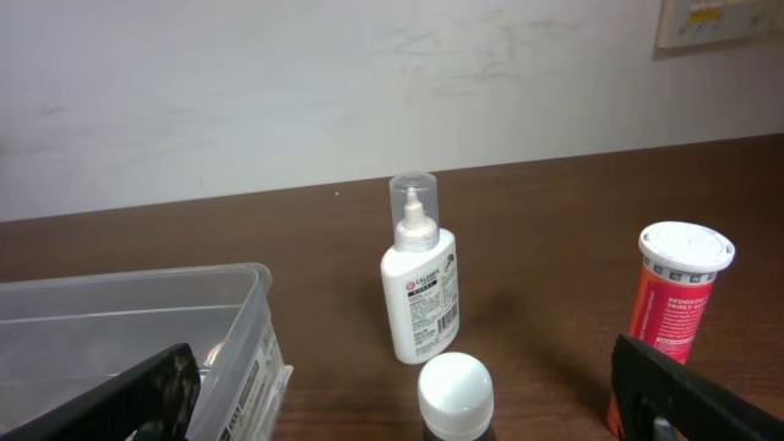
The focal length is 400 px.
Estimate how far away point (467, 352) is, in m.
0.305
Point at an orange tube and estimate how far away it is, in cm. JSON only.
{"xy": [674, 294], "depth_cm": 17.1}
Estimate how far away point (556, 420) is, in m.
0.248
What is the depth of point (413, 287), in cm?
26.0
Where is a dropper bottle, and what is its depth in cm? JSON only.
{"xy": [418, 288], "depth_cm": 26.3}
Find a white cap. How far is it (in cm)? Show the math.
Position in the image: (456, 391)
Edge pixels: (418, 396), (493, 396)
Span in pixels = 493 - 418 = 75 px
True span ≈ 2.8 cm
Depth = focal length * true span / span in pixels = 400 * 2.8 / 75 = 14.9 cm
